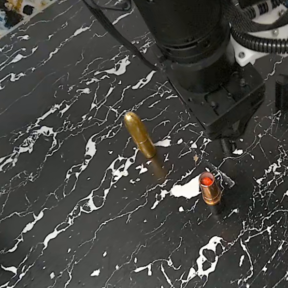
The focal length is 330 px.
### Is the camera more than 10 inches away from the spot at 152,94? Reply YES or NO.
YES

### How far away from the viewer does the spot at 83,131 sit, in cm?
49.4 centimetres

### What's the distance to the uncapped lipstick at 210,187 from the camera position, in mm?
316 millimetres

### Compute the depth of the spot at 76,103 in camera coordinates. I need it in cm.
52.6 centimetres

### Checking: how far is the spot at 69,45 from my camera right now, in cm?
60.3 centimetres

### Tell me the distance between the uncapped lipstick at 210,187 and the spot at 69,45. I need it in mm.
387 millimetres

